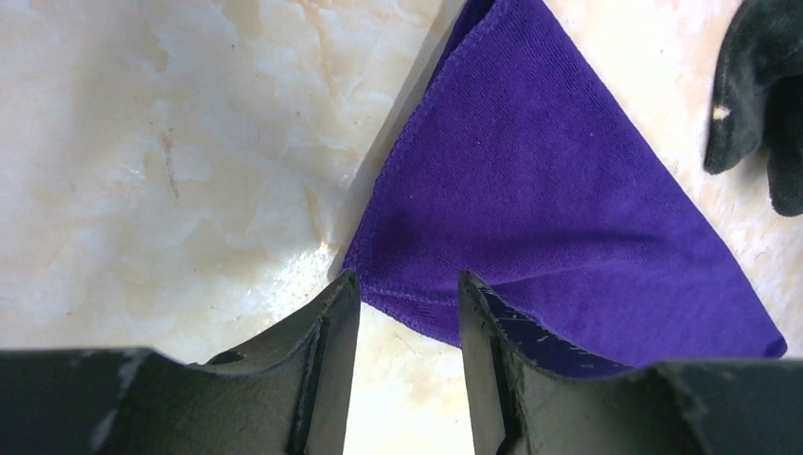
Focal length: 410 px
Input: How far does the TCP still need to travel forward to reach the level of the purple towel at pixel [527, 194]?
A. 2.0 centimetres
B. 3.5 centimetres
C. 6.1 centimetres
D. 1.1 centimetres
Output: C. 6.1 centimetres
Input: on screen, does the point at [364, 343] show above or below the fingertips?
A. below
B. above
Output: A. below
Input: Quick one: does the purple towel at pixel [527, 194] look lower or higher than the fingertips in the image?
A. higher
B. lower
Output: A. higher
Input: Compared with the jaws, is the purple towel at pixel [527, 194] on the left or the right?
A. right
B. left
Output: A. right
